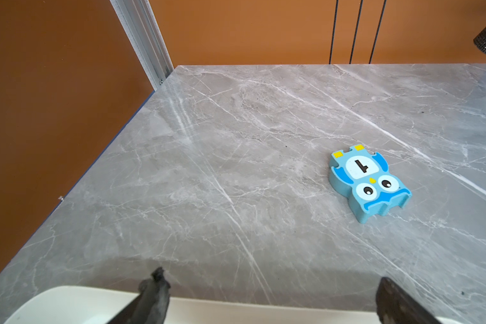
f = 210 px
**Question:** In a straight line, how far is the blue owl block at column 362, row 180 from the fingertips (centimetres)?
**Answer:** The fingertips are 13.6 cm from the blue owl block at column 362, row 180.

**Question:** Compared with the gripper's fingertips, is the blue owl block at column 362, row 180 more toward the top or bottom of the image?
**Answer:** The blue owl block at column 362, row 180 is nearer the top of the image than the gripper's fingertips.

